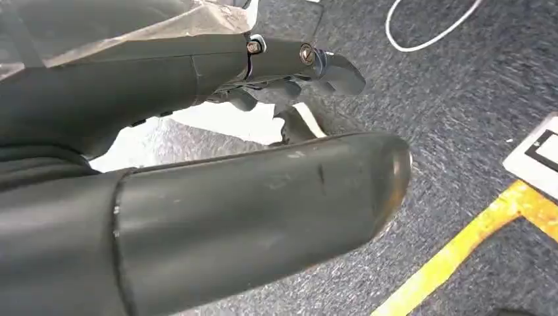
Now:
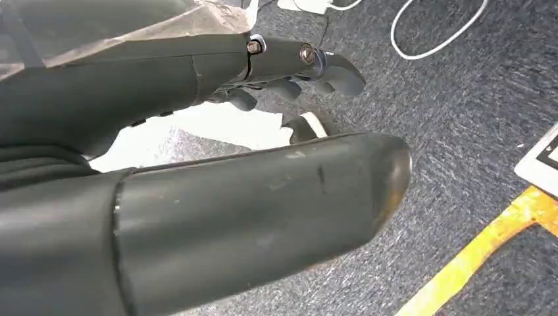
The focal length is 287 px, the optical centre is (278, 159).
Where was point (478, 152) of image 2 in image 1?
[469, 146]
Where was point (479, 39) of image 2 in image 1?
[473, 32]
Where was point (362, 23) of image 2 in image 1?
[357, 12]
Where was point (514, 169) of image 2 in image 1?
[503, 163]
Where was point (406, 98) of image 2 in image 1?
[399, 90]
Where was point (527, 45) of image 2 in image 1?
[520, 41]
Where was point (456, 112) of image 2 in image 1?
[449, 105]
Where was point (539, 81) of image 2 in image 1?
[531, 76]
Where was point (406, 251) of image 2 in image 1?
[395, 242]
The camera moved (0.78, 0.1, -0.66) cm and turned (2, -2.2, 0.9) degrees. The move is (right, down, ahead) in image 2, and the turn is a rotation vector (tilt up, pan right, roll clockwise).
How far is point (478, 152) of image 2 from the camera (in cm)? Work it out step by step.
Same point in image 1: (469, 146)
Lens distortion: small
Without the rotation = (469, 146) rotated by (-2, 2.2, -0.9) degrees = (485, 153)
Shift in x = 485 − 478 = 7 px, too small to triangulate
Depth ≈ 58.7 cm
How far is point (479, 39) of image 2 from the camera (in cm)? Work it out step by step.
Same point in image 1: (473, 32)
Lens distortion: small
Without the rotation = (473, 32) rotated by (-2, 2.2, -0.9) degrees = (484, 37)
Shift in x = 484 − 479 = 5 px, too small to triangulate
Depth ≈ 63.8 cm
